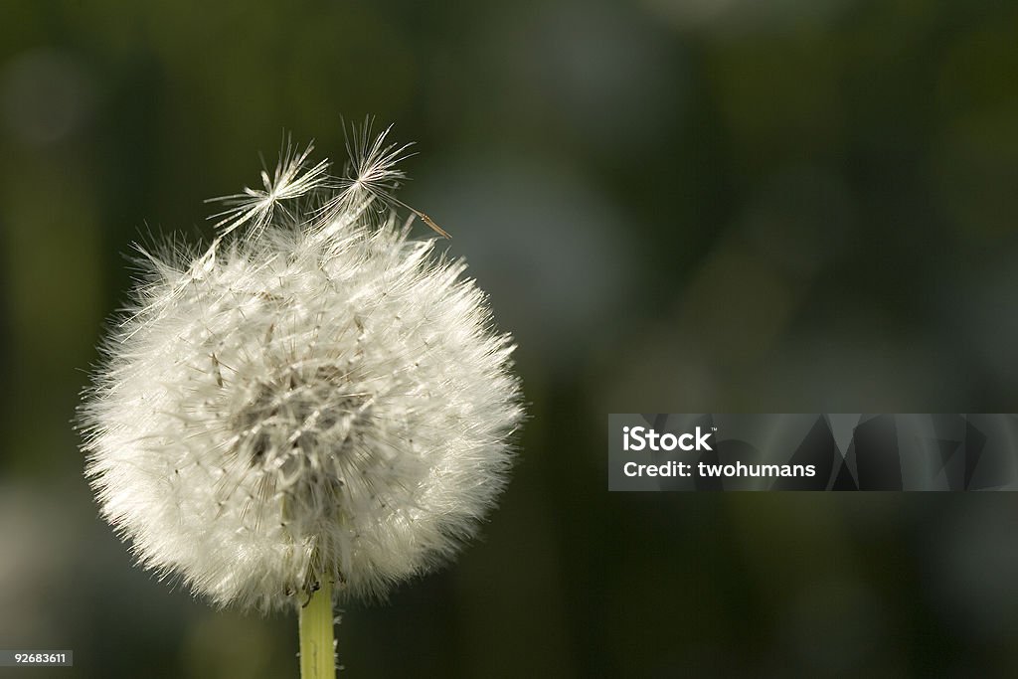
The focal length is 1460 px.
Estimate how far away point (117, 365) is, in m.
0.15
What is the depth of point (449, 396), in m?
0.14
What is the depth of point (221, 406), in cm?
14.0
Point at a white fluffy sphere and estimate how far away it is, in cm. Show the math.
Position in the image: (302, 404)
Edge pixels: (147, 566), (440, 260)
Apparent size = sqrt((440 - 147)**2 + (566 - 260)**2) = 424 px
True size ~ 4.1 cm
Distance = focal length * true size / apparent size = 1460 * 4.1 / 424 = 14.1 cm
